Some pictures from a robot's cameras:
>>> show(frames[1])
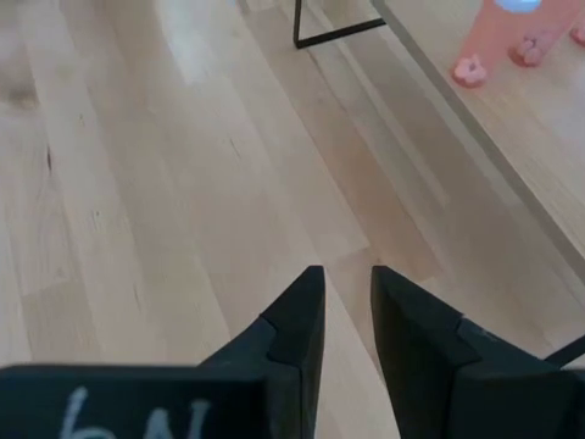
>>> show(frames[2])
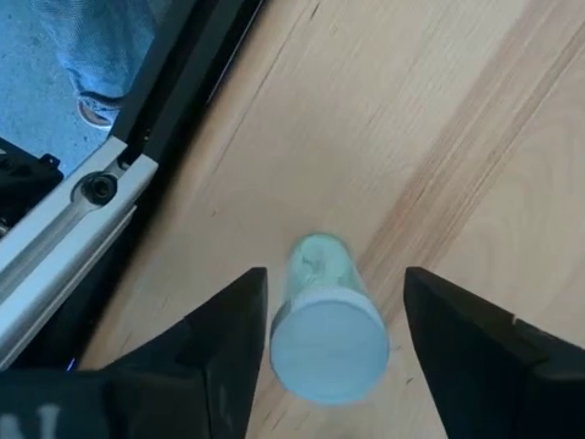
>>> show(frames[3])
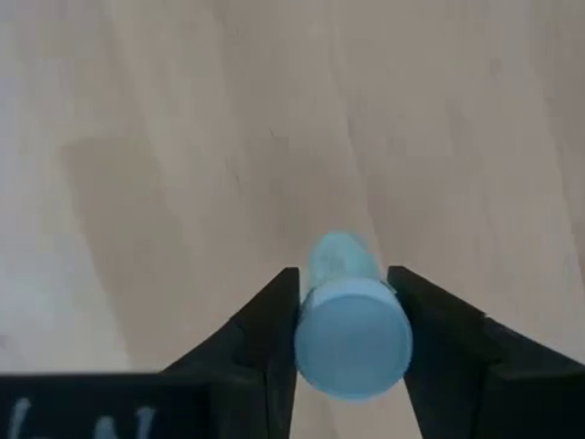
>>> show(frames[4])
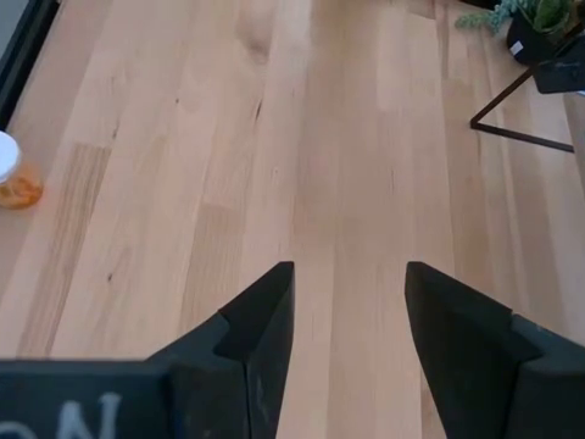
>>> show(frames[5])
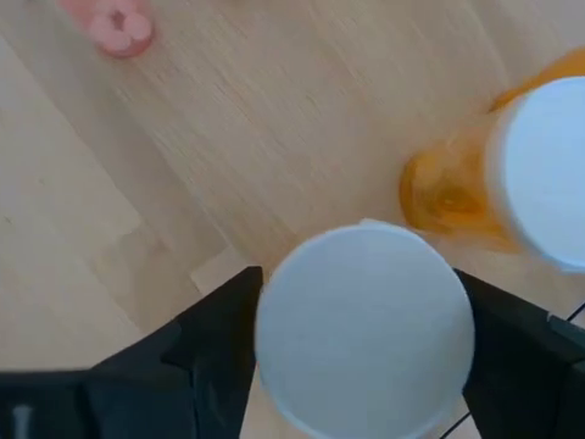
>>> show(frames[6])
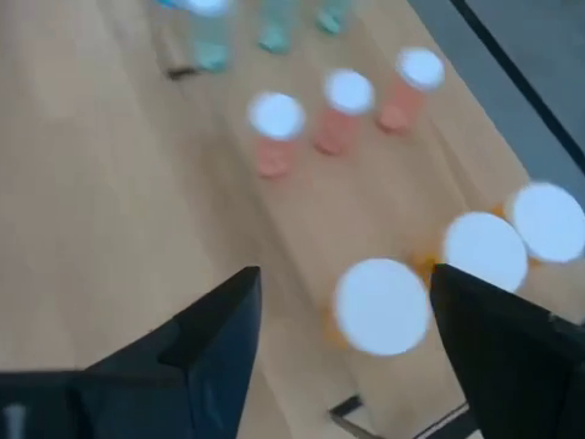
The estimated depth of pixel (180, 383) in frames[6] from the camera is six centimetres.
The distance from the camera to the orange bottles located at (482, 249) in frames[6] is twenty centimetres.
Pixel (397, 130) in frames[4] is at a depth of forty-nine centimetres.
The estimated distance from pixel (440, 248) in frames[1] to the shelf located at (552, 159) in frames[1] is fifteen centimetres.
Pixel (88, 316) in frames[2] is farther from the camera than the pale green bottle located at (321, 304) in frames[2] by eight centimetres.
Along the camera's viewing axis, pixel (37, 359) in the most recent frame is thirty-five centimetres out.
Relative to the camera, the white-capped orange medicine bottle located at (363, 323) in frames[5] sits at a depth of eight centimetres.
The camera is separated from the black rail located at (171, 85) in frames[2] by fourteen centimetres.
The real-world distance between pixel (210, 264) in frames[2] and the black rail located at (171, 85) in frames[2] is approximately seven centimetres.
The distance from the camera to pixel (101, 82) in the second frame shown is sixty-two centimetres.
